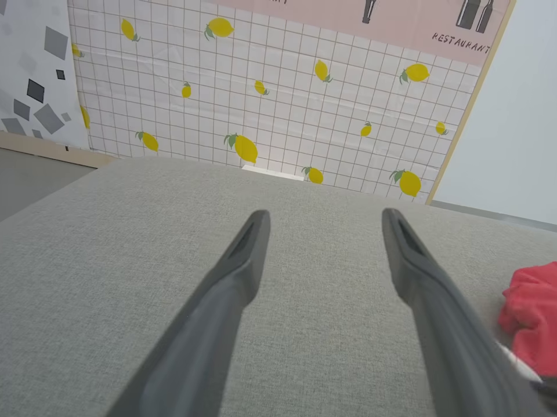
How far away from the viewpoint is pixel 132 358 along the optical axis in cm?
21.0

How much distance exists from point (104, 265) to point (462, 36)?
38.03 inches

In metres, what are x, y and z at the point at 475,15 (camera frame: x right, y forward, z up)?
(0.537, 0.685, 0.532)

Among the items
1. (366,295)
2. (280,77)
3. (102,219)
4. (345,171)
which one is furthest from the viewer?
(345,171)

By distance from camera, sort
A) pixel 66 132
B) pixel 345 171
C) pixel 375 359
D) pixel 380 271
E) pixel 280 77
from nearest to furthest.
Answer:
pixel 375 359
pixel 380 271
pixel 280 77
pixel 345 171
pixel 66 132

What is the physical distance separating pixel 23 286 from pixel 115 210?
121 millimetres

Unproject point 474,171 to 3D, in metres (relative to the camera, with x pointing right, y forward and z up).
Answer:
(0.791, 1.053, 0.150)

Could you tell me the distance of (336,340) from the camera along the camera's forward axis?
0.23 metres

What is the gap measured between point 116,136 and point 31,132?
13.26 inches

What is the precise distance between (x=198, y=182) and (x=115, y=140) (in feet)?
2.66

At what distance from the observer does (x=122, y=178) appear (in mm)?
435

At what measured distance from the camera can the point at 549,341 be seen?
0.20 metres

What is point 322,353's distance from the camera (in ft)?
0.73

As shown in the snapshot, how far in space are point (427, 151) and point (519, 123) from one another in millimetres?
428

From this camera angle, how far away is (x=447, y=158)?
2.894 ft

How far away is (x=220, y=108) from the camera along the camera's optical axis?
936mm

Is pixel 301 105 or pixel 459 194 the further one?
pixel 459 194

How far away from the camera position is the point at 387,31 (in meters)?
0.74

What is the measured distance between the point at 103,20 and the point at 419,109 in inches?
38.70

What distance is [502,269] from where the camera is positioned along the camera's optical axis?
0.33 m

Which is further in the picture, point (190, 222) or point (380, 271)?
point (190, 222)

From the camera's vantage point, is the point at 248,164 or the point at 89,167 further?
the point at 89,167

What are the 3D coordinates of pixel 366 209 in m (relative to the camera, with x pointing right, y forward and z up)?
(0.134, 0.420, -0.002)
